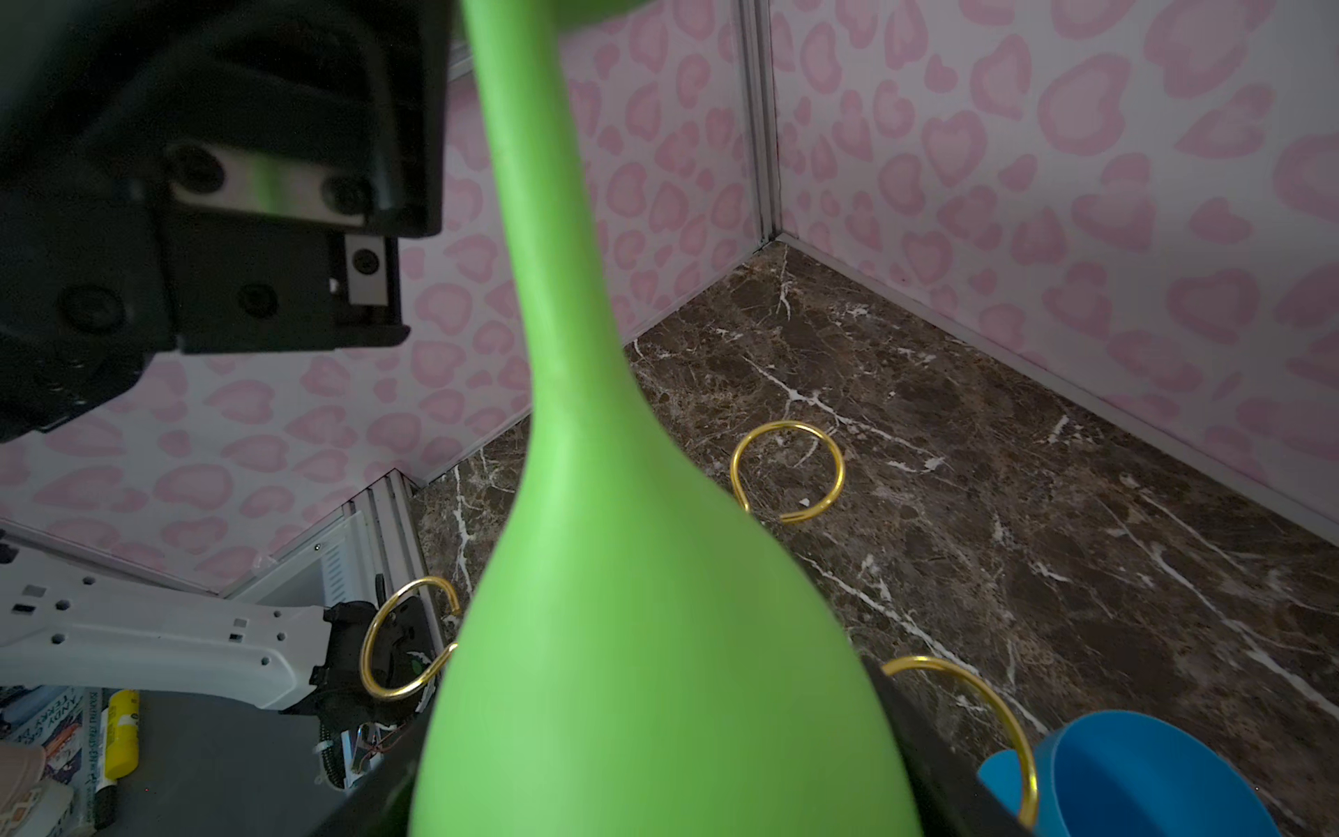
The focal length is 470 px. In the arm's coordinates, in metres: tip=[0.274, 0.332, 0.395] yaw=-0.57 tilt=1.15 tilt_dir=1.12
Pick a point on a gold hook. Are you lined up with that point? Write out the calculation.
Gold hook: at (816, 510)
Spot straight below the gripper: (780, 785)
Gap right in the image ≈ 0.072 m
Gap up in the image ≈ 0.219 m
Image right, in the arm's axes = (cos(yaw), sin(yaw)) = (cos(-0.57), sin(-0.57)) = (0.842, -0.540)
Image up, in the arm's axes = (-sin(yaw), cos(yaw)) = (0.540, 0.842)
Move = gap right × image right + gap up × image up = 0.072 × (0.842, -0.540) + 0.219 × (0.540, 0.842) = (0.179, 0.146) m
Target = tip + move = (0.274, 0.332) + (0.179, 0.146) = (0.453, 0.478) m
Distance to move = √(0.179² + 0.146²) = 0.231 m
Lined up (within 0.02 m)? 0.231 ≥ 0.02, so no
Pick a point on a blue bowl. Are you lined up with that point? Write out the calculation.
Blue bowl: at (1127, 777)
Spot straight below the gripper: (780, 785)
Gap right in the image ≈ 0.201 m
Gap up in the image ≈ -0.004 m
Image right, in the arm's axes = (cos(yaw), sin(yaw)) = (cos(-0.57), sin(-0.57)) = (0.842, -0.540)
Image up, in the arm's axes = (-sin(yaw), cos(yaw)) = (0.540, 0.842)
Move = gap right × image right + gap up × image up = 0.201 × (0.842, -0.540) + (-0.004) × (0.540, 0.842) = (0.167, -0.112) m
Target = tip + move = (0.274, 0.332) + (0.167, -0.112) = (0.441, 0.220) m
Distance to move = √(0.167² + (-0.112)²) = 0.201 m
Lined up (within 0.02 m)? 0.201 ≥ 0.02, so no
